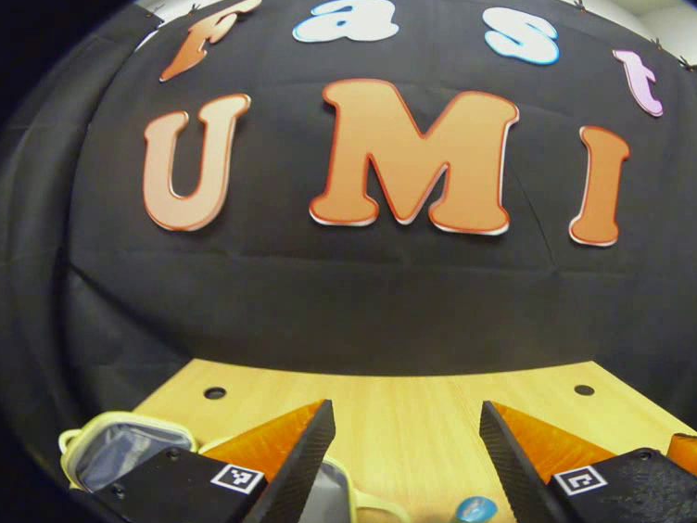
Question: Compared with the spot at (327, 317), is the spot at (481, 480) closer to the camera? Yes or no?
Answer: Yes.

Question: Compared with the spot at (401, 465), is the spot at (438, 312) closer to the camera? Yes or no?
Answer: No.

Question: Give me the depth of the table at (411, 411).
Answer: Roughly 53.3 centimeters.

Question: Calculate the distance from the spot at (438, 312) to the table at (411, 411).
Answer: Roughly 25.0 centimeters.

Question: how far apart the spot at (304, 242) and the spot at (238, 200)
Answer: Roughly 17.1 centimeters.

